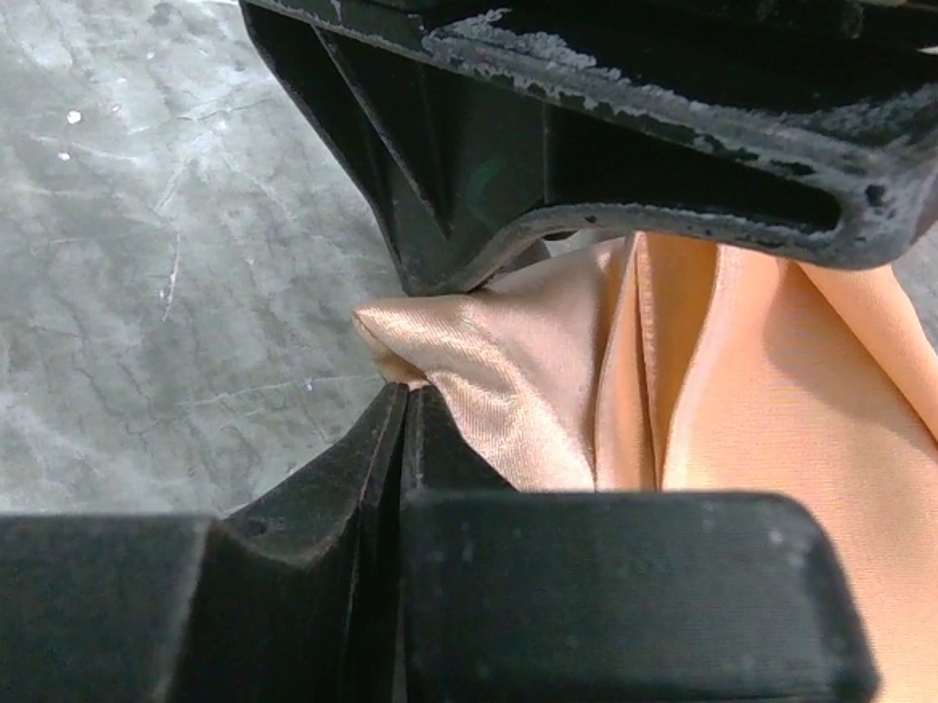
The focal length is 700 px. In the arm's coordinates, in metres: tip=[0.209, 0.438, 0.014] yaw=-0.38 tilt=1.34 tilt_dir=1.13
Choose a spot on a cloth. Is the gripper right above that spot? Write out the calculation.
Cloth: pixel (664, 365)
Spot straight below the gripper: (411, 402)
Offset right in the picture ≈ 0.059 m
Offset up in the picture ≈ 0.012 m
Picture right, in the arm's axes = (cos(yaw), sin(yaw)) = (cos(-0.38), sin(-0.38)) = (0.929, -0.371)
Picture up, in the arm's axes = (-sin(yaw), cos(yaw)) = (0.371, 0.929)
Move = offset right × picture right + offset up × picture up = 0.059 × (0.929, -0.371) + 0.012 × (0.371, 0.929) = (0.059, -0.011) m
Target = tip + move = (0.209, 0.438) + (0.059, -0.011) = (0.268, 0.427) m
Length of the move = √(0.059² + (-0.011)²) = 0.060 m
Lined up (within 0.02 m)? 0.060 ≥ 0.02, so no
